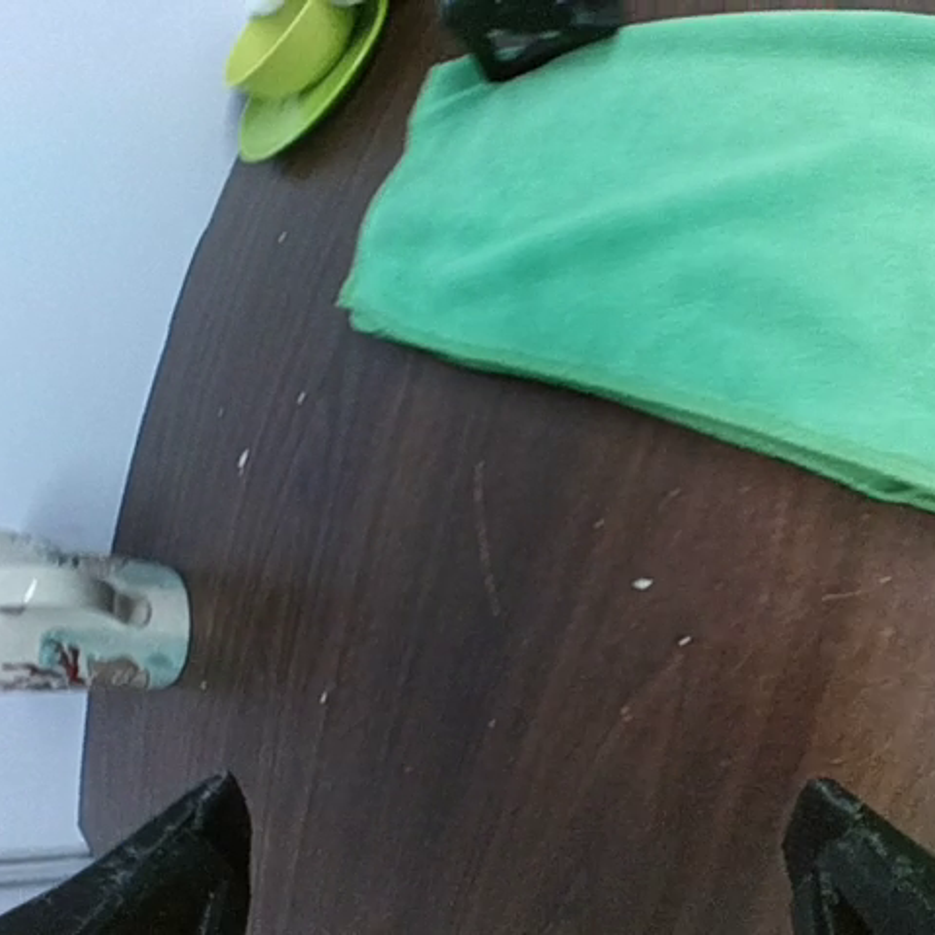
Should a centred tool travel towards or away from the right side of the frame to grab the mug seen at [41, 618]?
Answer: away from
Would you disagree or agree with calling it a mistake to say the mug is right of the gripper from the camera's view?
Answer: agree
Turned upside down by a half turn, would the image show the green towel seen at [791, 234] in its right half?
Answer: no
